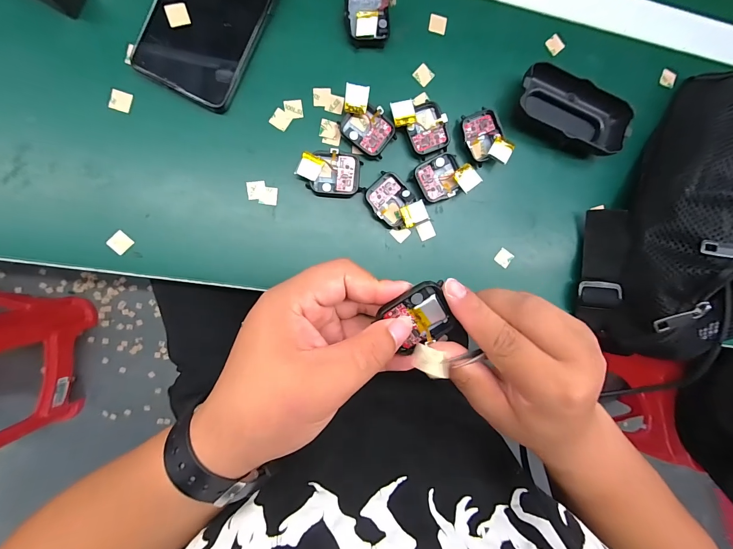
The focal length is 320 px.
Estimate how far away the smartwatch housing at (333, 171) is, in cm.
28.5
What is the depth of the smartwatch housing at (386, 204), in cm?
29.4
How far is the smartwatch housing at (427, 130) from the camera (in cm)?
29.5
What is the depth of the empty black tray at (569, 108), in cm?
30.7
